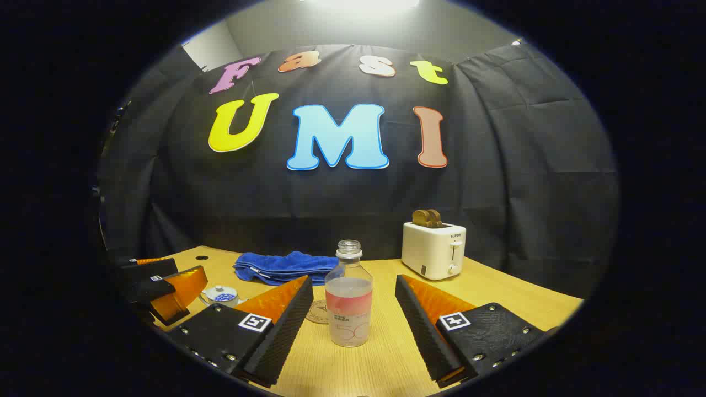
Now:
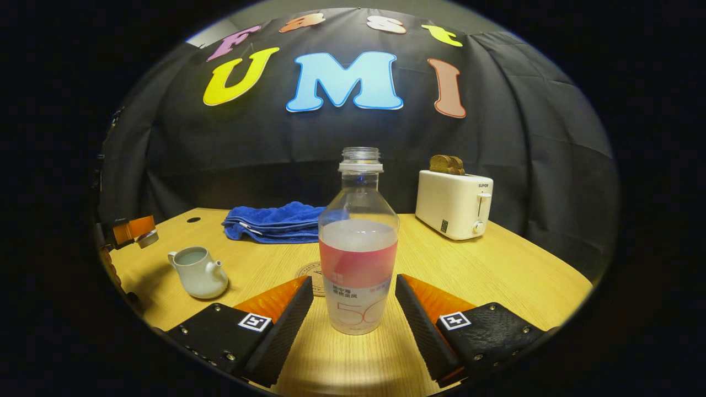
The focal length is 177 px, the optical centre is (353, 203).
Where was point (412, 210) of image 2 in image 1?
[398, 256]
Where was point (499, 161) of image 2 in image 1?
[479, 203]
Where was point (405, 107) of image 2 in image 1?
[391, 164]
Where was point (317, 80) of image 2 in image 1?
[314, 137]
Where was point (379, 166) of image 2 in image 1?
[360, 253]
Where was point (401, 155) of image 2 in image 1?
[387, 210]
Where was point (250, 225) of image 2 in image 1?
[259, 270]
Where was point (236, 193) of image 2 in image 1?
[241, 238]
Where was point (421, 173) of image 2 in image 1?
[405, 225]
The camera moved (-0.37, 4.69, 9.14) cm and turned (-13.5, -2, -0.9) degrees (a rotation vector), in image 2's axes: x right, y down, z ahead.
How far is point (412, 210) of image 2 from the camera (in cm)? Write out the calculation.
Match in image 1: (398, 256)
Lens distortion: too large to triangulate
Estimated depth ~ 55.8 cm
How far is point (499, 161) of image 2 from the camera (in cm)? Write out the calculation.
Match in image 1: (479, 203)
Lens distortion: too large to triangulate
Estimated depth ~ 50.2 cm
